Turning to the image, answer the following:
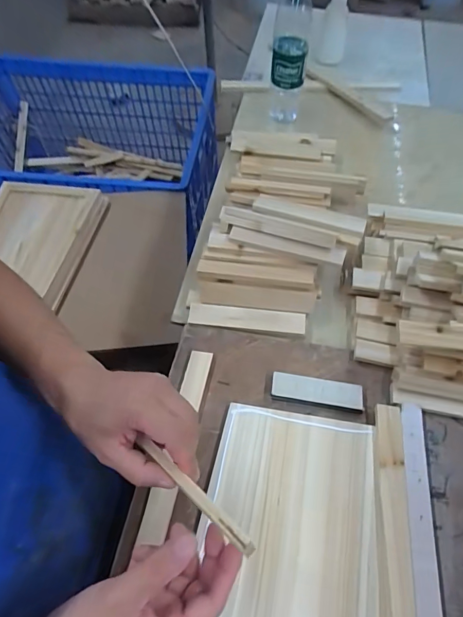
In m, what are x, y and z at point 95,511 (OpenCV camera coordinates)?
(-0.137, 0.208, 0.376)

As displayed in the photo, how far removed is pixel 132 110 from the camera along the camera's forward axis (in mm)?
1614

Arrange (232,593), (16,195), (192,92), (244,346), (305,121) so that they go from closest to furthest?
1. (232,593)
2. (244,346)
3. (305,121)
4. (16,195)
5. (192,92)

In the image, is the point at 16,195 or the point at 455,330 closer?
the point at 455,330

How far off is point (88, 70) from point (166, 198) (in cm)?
67.4

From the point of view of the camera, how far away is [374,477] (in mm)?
399

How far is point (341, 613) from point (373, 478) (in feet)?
0.441

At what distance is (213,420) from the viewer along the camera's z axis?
448 millimetres

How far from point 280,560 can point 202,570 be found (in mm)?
115

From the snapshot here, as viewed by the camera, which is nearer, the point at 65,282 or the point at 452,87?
the point at 65,282

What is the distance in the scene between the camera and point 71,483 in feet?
1.138

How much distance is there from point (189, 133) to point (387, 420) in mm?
1554

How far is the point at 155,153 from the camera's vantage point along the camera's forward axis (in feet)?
5.751

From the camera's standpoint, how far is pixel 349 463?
412mm

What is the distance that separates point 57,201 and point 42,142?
88.2 cm

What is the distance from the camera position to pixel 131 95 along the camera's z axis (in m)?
1.574

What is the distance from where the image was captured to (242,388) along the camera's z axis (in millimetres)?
470

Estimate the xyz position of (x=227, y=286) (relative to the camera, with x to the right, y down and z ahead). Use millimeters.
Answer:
(-4, -26, 529)

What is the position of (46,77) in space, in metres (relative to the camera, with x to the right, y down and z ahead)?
(-0.674, -0.834, 1.557)

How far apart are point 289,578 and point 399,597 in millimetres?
108

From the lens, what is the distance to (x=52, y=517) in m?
0.315

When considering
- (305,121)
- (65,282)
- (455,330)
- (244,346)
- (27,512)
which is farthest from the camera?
(65,282)
